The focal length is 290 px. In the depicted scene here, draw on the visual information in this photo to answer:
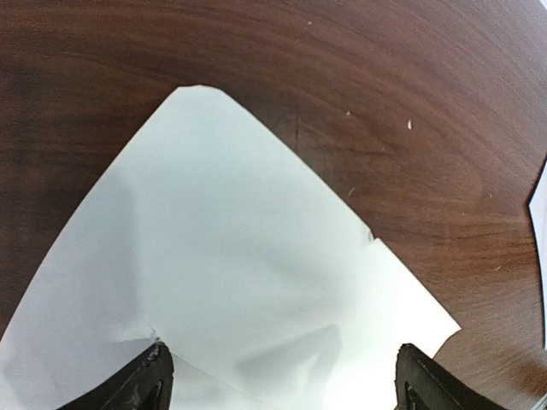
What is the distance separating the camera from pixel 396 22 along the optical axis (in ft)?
0.440

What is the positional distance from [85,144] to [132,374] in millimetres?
79

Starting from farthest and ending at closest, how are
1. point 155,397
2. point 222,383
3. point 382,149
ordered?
point 382,149, point 222,383, point 155,397

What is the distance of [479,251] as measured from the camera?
156 mm

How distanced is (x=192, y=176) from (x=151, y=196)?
0.016 metres

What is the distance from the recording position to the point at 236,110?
104mm

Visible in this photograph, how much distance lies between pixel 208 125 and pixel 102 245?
0.191 ft

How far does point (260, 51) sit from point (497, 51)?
0.229 meters

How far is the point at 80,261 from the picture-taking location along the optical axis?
3.33 inches

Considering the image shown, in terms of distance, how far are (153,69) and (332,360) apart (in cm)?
14.4

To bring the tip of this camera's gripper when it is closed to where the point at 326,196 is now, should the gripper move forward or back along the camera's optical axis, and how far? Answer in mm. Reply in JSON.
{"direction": "forward", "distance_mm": 23}

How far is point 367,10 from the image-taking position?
12.7 cm

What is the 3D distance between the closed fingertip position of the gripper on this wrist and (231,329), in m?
0.024

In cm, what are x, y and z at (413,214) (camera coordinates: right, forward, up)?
(6.6, 13.4, 0.0)

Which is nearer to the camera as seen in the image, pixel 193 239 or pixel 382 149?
pixel 193 239

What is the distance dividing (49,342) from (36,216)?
48mm

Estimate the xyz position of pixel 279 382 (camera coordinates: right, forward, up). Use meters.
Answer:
(0.000, 0.110, -0.073)

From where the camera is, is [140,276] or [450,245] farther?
[450,245]

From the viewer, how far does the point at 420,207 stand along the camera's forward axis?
13.5cm

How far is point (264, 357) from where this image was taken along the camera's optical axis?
0.107 meters

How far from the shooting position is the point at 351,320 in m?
0.121

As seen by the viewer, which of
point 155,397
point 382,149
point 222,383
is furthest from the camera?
point 382,149

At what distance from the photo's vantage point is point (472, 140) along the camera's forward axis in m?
0.154

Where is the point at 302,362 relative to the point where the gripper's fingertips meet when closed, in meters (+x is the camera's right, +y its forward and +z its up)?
(0.009, 0.020, -0.011)

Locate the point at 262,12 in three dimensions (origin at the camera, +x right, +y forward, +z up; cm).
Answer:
(-0.8, 10.7, 9.0)

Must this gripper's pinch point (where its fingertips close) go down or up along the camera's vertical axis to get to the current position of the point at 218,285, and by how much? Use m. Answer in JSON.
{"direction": "up", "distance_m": 0.027}

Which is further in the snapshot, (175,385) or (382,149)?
(382,149)
